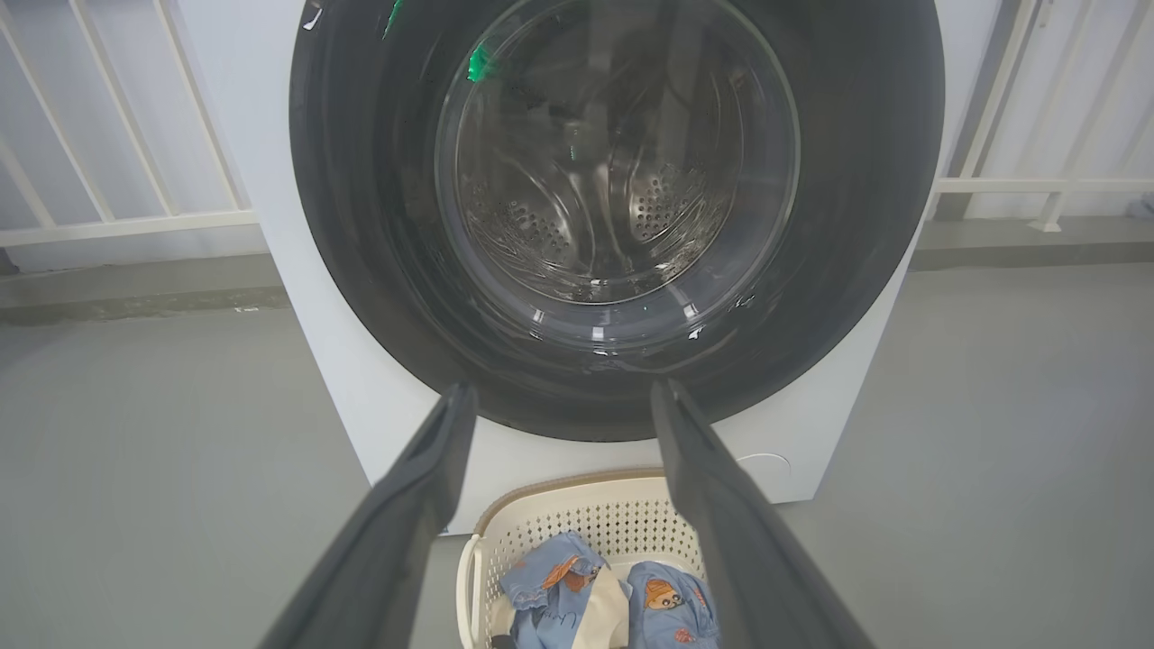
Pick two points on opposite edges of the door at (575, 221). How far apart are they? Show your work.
Real span ≈ 47.6 cm
Edges: (308, 221), (918, 221)
Span in pixels = 918 - 308 = 610 px
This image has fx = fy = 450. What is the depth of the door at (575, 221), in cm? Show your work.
Distance from the camera = focal length * real span / span in pixels = 450 * 47.6 / 610 = 35.1 cm
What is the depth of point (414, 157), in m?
0.347
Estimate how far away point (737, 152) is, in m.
0.399
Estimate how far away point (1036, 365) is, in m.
0.895
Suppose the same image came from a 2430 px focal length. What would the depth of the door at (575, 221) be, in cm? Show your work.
Distance from the camera = focal length * real span / span in pixels = 2430 * 47.6 / 610 = 189.6 cm
